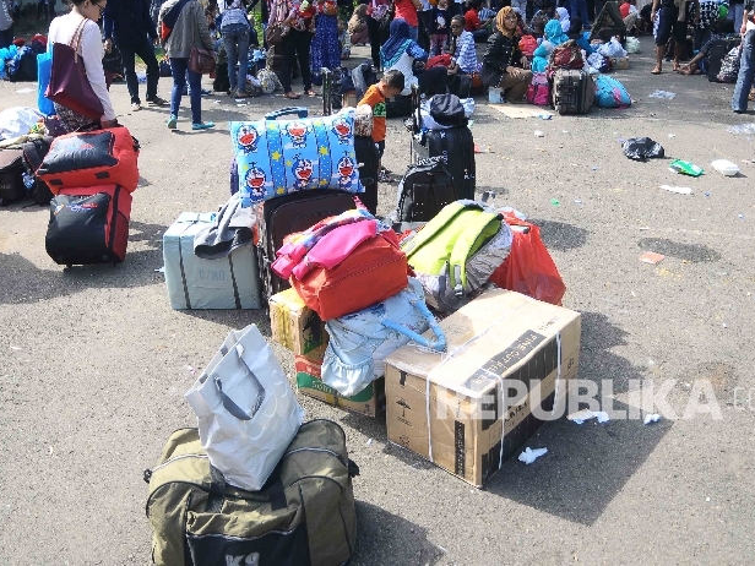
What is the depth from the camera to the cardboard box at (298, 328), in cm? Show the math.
Edges: (269, 298), (322, 356)
True span parallel to the image plane ~ 38.1 cm
Span in pixels = sqrt((322 - 269)**2 + (356 - 298)**2) = 79 px
Focal length ~ 730 px
Depth = focal length * true span / span in pixels = 730 * 38.1 / 79 = 352.1 cm
